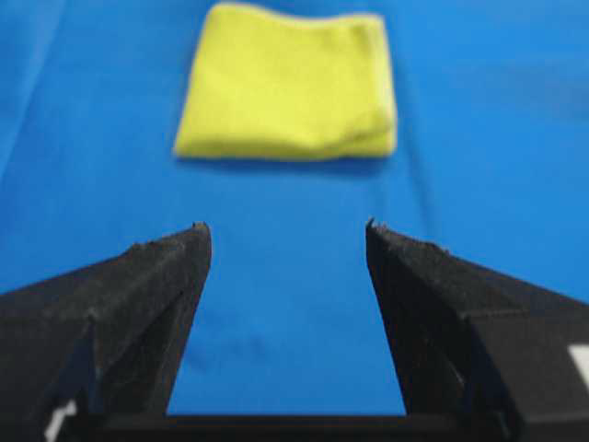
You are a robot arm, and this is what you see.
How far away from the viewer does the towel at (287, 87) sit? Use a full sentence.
The distance between the camera and the towel at (287, 87) comes out to 41.3 centimeters.
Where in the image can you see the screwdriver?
This photo doesn't show any screwdriver.
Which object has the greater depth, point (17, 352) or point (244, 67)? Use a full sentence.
Between point (17, 352) and point (244, 67), the more distant from the lens is point (244, 67).
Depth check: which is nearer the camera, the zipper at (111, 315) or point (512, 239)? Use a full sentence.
I can't tell, because I don't see any zipper.
